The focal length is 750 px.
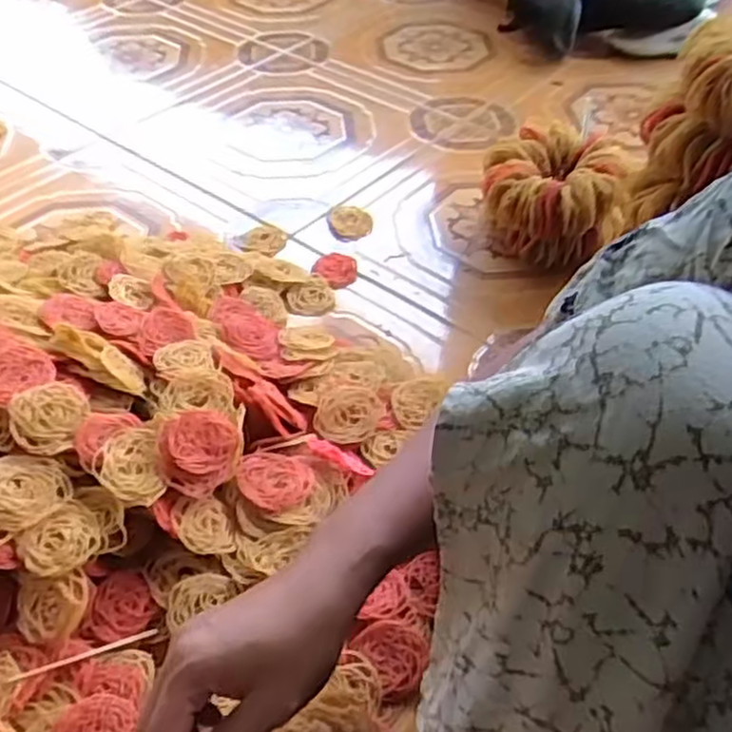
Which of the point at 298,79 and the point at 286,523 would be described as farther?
the point at 298,79

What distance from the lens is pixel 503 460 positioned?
0.231 meters

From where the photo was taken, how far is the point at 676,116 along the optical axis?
0.716 metres

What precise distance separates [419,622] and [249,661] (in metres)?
0.283

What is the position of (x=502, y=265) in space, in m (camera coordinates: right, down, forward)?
(0.173, -0.127, 0.949)

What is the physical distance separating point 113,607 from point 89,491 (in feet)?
0.310

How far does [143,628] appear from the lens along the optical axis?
1.934ft

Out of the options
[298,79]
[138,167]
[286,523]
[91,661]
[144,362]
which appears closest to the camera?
[91,661]

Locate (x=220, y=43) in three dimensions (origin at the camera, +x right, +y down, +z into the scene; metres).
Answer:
(-0.272, -0.601, 1.397)

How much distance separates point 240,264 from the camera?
902 millimetres

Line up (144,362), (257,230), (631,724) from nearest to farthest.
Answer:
(631,724) < (144,362) < (257,230)

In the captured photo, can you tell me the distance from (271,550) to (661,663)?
42.8 centimetres

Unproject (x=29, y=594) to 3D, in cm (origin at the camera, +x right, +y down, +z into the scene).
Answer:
(-25.4, 17.3, 56.8)

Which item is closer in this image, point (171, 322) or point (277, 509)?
point (277, 509)

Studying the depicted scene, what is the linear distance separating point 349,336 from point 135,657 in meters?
0.410

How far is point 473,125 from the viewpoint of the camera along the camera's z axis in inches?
46.35

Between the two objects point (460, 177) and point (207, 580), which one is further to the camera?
point (460, 177)

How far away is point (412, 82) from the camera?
128.5 cm

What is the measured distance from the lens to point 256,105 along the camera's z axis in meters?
1.217

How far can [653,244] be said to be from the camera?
1.066ft

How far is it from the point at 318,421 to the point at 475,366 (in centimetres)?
21.5

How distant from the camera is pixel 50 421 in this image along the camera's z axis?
0.604 m

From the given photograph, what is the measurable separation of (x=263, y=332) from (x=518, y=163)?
0.362m
